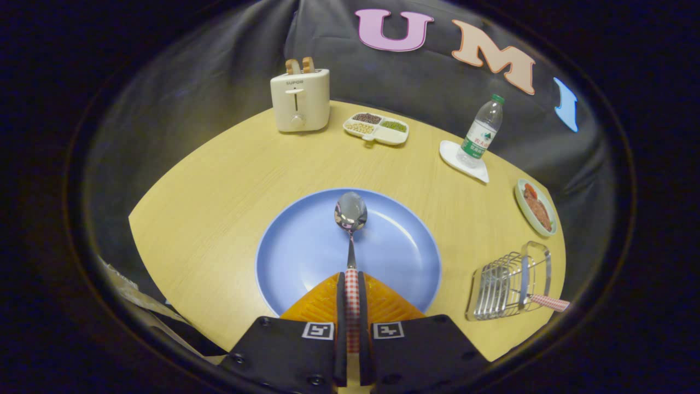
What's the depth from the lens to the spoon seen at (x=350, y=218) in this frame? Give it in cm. 19.3
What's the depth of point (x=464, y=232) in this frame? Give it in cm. 25.1
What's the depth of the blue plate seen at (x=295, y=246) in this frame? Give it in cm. 20.8
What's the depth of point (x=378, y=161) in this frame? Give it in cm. 34.5
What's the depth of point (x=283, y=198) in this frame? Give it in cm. 26.6
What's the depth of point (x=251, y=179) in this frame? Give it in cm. 28.7
